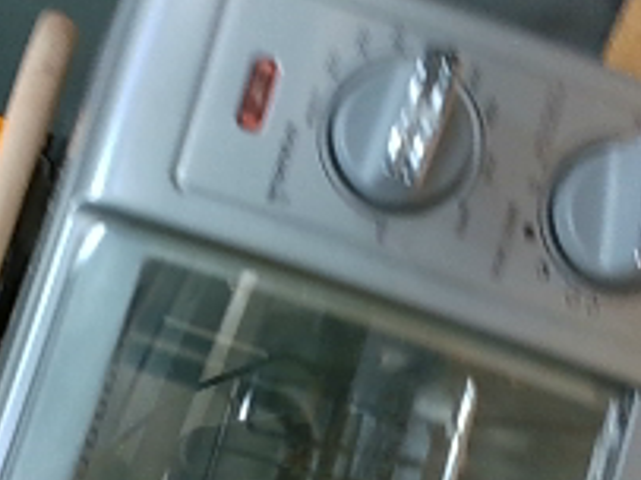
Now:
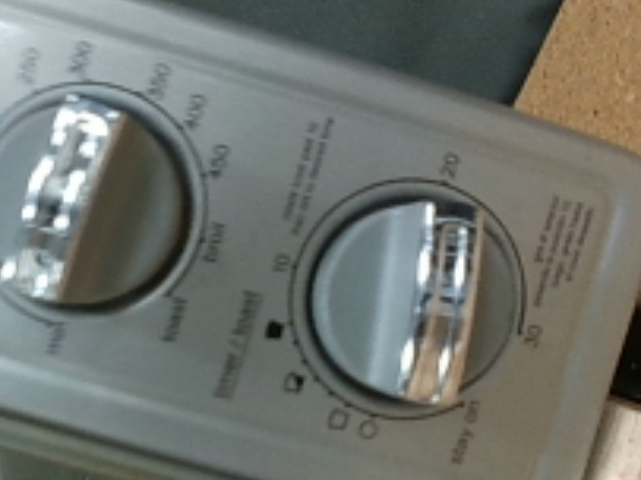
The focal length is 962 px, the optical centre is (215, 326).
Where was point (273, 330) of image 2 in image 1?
[528, 233]
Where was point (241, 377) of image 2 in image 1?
[508, 265]
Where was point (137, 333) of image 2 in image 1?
[438, 230]
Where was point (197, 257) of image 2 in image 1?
[479, 179]
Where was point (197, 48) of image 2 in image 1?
[479, 40]
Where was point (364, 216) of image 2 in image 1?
[589, 154]
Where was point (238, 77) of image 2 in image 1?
[506, 60]
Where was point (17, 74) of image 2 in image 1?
[358, 49]
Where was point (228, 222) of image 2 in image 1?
[498, 156]
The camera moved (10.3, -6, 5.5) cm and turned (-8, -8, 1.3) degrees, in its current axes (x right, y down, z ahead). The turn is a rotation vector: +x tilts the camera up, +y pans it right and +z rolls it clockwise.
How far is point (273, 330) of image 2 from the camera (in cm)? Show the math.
Same point in image 1: (528, 233)
Lens distortion: small
With the camera's turn undone = (528, 233) rotated by (8, 8, -1.3) degrees = (691, 75)
Parallax in x = 691 − 273 = 418 px
Pixels from centre = 691 − 215 = 476 px
Depth = (focal length × move right − pixels from centre × move ahead) ÷ parallax = (962 × 10.3 − 476 × 5.5) ÷ 418 = (9908.6 − 2618) ÷ 418 = 7290.6 ÷ 418 = 17.4 cm
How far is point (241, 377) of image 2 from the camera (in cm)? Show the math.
Same point in image 1: (508, 265)
Lens distortion: small
With the camera's turn undone = (508, 265) rotated by (8, 8, -1.3) degrees = (667, 112)
Parallax in x = 667 − 241 = 426 px
Pixels from centre = 667 − 215 = 452 px
Depth = (focal length × move right − pixels from centre × move ahead) ÷ parallax = (962 × 10.3 − 452 × 5.5) ÷ 426 = (9908.6 − 2486) ÷ 426 = 7422.6 ÷ 426 = 17.4 cm
